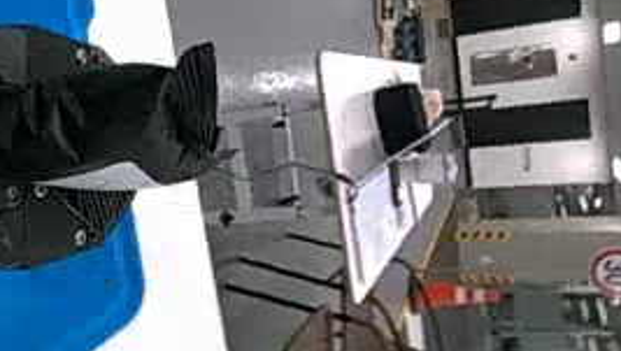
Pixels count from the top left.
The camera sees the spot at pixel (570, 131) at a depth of 8027 millimeters.
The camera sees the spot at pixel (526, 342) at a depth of 8742 millimeters.
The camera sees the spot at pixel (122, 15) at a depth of 458 millimeters.
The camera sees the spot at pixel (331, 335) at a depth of 1818 millimeters.
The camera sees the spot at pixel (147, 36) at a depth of 489 millimeters.
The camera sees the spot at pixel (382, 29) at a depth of 4418 millimeters.
